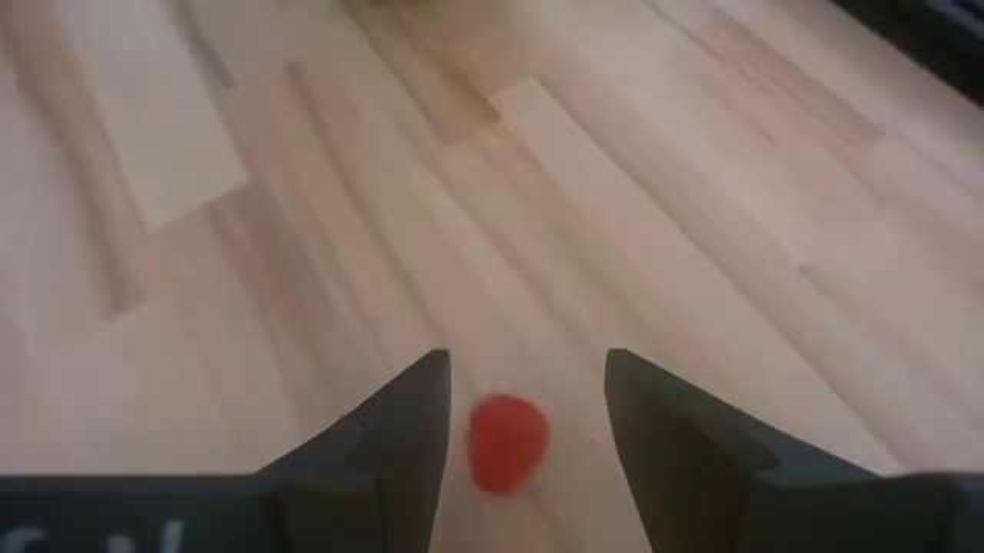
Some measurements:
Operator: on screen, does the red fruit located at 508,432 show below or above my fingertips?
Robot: below
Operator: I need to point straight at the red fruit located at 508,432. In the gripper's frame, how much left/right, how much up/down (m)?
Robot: left 0.005 / down 0.039
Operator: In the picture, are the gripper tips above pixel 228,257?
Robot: no
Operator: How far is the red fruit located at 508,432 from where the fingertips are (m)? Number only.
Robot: 0.048
